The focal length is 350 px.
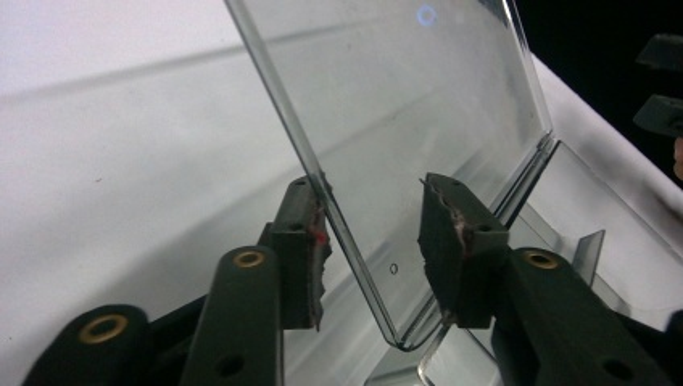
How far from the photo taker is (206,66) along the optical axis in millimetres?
178

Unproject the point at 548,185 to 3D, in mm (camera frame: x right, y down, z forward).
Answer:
(135, -5, 227)

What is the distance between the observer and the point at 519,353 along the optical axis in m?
0.06

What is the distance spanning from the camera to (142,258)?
4.73 inches

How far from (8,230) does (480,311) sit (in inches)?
5.46

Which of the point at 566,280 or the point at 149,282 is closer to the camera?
the point at 566,280

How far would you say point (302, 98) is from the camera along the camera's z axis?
11.9cm

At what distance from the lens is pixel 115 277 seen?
11.4cm

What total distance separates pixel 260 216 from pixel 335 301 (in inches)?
1.86

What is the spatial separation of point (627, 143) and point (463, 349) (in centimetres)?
38.2

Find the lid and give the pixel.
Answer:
(419,103)

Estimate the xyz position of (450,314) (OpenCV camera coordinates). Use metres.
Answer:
(0.025, 0.028, 0.081)

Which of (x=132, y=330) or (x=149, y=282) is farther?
(x=149, y=282)

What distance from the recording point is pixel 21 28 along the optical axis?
14.5cm

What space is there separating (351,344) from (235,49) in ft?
0.54

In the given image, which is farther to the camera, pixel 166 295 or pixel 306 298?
pixel 166 295

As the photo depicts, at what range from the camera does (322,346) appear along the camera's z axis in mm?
131

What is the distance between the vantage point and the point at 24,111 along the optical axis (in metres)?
0.13
